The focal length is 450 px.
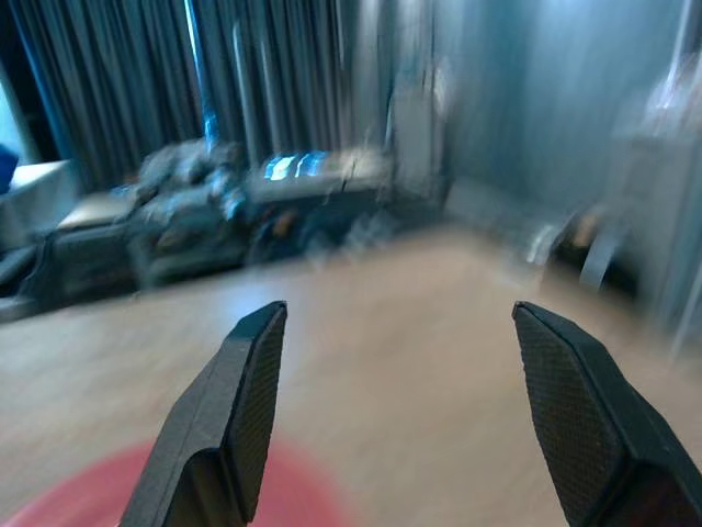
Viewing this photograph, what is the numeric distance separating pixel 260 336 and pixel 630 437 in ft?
0.21

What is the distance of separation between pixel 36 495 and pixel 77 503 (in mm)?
39

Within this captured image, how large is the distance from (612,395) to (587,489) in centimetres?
1.7

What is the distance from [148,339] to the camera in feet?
1.51

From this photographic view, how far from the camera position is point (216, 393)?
7.4 centimetres

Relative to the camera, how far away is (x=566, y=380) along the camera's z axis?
8.1 centimetres

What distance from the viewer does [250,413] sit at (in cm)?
7.5

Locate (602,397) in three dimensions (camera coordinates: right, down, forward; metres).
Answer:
(0.041, 0.023, 0.072)

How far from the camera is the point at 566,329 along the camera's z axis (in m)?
0.09

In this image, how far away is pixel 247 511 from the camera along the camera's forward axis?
7.7 centimetres

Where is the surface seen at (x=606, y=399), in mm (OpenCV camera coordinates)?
(41, 23, 71)

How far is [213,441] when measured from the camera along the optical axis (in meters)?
0.07

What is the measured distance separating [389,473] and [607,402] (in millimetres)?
229

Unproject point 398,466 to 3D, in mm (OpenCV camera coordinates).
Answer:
(31, 131, 278)

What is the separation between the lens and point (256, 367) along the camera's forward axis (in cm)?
7.9

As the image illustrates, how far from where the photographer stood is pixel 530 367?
0.328 ft
